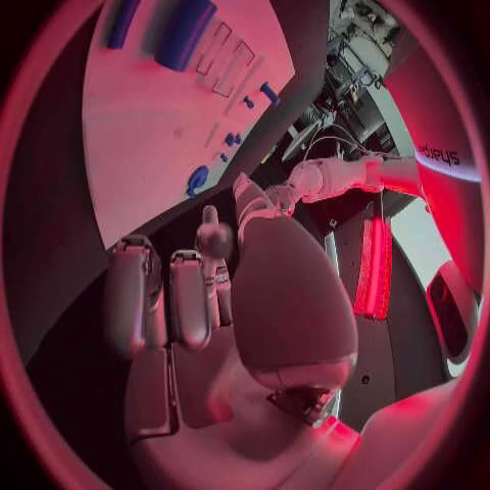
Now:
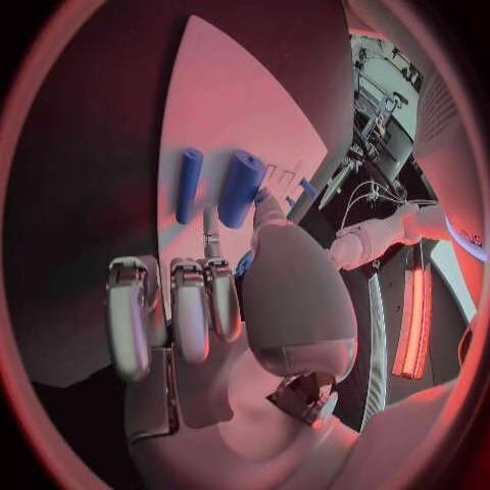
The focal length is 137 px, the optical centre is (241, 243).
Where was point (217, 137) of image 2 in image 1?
out of view
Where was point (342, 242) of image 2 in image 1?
[302, 169]
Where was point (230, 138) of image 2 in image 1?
out of view
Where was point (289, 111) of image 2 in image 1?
out of view
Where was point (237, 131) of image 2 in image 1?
out of view
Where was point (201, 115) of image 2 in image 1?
out of view
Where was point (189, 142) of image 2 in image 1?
out of view
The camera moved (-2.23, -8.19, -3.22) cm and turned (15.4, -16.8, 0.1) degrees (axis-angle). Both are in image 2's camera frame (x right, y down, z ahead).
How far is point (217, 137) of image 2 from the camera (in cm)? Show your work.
In image 1: out of view, so can't triangulate
Estimated depth: about 9.6 cm
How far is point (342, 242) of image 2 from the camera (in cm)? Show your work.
In image 1: (302, 169)
Lens distortion: too large to triangulate
Estimated depth: about 36.4 cm
